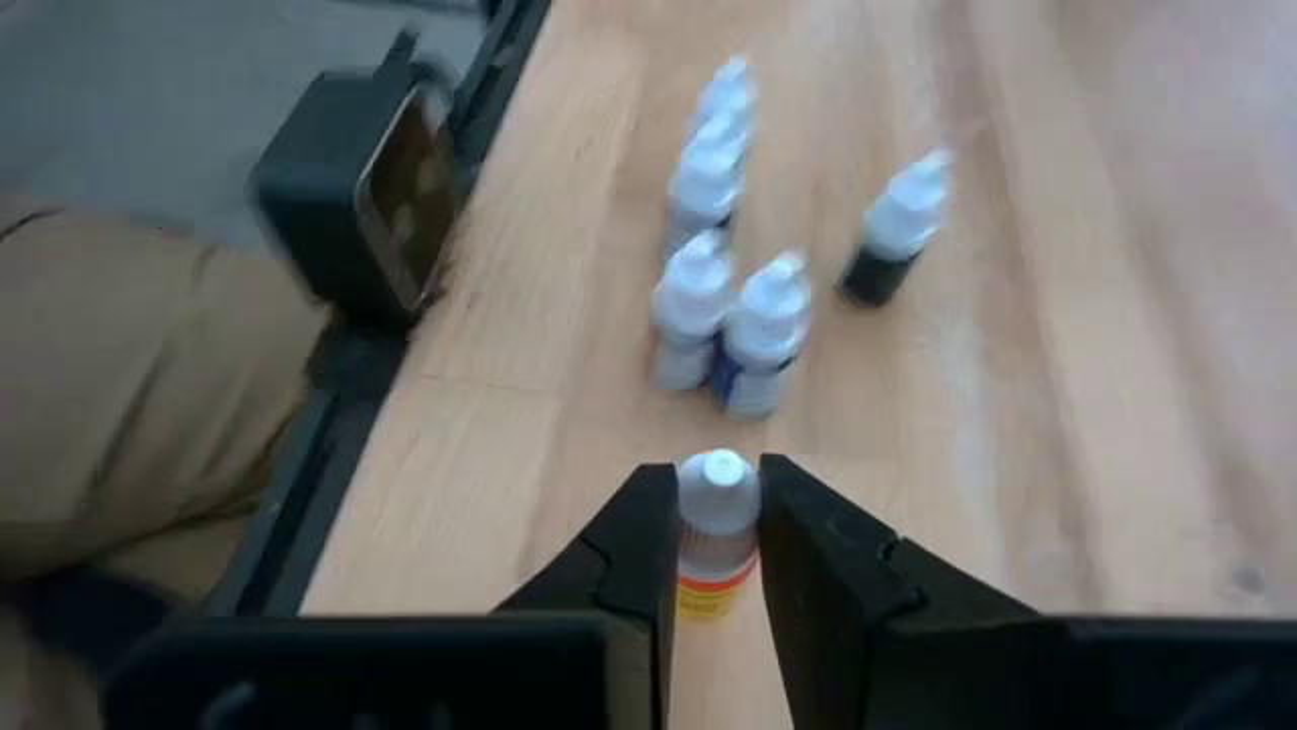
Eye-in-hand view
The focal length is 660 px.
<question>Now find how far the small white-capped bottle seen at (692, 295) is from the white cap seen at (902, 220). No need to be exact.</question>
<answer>0.07m</answer>
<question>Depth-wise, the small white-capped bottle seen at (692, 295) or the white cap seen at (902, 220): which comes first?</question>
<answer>The small white-capped bottle</answer>
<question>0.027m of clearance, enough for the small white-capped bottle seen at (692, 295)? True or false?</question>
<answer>True</answer>
